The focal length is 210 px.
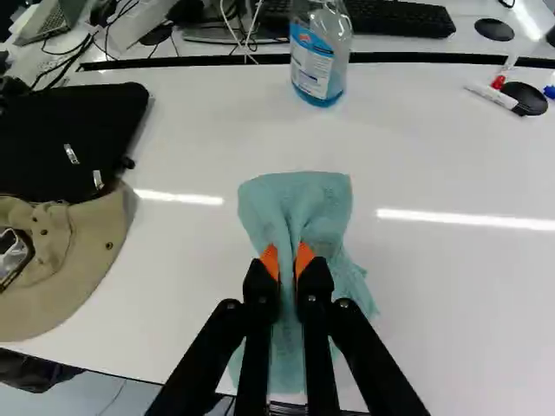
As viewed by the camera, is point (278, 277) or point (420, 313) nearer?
point (278, 277)

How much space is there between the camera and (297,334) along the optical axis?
13.0cm

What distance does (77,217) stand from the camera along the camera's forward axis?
32.0 centimetres

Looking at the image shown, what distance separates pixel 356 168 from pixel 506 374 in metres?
0.32

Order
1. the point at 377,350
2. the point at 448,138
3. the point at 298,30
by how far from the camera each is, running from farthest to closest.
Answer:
the point at 448,138 → the point at 298,30 → the point at 377,350

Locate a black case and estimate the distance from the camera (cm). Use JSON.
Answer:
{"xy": [69, 130], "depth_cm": 35.3}

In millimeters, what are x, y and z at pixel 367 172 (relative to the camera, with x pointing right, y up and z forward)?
(136, 71, 341)

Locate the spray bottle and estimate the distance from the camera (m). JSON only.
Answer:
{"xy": [320, 56], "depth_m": 0.320}

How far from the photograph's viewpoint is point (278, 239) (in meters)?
0.14

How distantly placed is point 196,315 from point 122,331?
106mm

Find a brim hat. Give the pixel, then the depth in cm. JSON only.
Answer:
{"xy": [82, 251], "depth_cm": 32.4}

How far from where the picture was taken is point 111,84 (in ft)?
1.35

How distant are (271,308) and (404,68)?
0.54 m

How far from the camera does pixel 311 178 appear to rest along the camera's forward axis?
0.17m

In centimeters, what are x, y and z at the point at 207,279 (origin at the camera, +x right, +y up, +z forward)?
(-11.1, -9.1, 29.8)

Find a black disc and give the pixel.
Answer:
(525, 99)

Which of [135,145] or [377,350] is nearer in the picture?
[377,350]

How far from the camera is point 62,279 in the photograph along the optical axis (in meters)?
0.31

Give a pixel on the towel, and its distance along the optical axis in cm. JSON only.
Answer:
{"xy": [299, 204], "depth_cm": 15.7}

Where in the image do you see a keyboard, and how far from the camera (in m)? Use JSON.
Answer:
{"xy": [395, 17], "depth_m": 0.440}

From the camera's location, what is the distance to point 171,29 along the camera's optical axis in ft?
1.67

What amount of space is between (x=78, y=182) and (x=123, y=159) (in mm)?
76

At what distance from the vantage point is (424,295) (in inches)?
10.56
